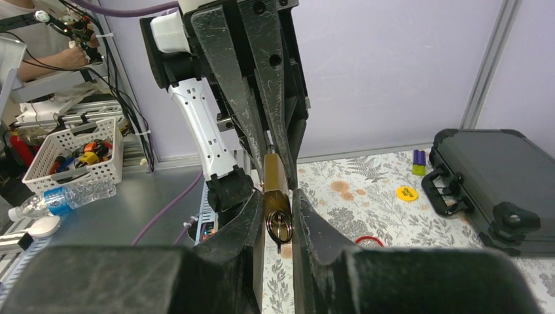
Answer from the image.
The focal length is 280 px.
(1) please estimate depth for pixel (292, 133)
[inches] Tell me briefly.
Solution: Measured from the camera, pixel (292, 133) is 8.4 in away.
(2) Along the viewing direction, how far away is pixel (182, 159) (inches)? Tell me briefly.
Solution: From where the picture was taken, pixel (182, 159) is about 34.3 in away.
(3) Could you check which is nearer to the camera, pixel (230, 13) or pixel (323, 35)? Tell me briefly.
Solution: Between pixel (230, 13) and pixel (323, 35), the one that comes first in depth is pixel (230, 13).
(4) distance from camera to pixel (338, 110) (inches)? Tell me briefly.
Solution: From where the picture was taken, pixel (338, 110) is about 34.1 in away.
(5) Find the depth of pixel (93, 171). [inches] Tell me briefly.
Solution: Pixel (93, 171) sits 29.3 in from the camera.
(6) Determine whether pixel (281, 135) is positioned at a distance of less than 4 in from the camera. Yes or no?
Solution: No
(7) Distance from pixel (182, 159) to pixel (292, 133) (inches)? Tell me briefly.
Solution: The distance from pixel (292, 133) to pixel (182, 159) is 28.6 in.
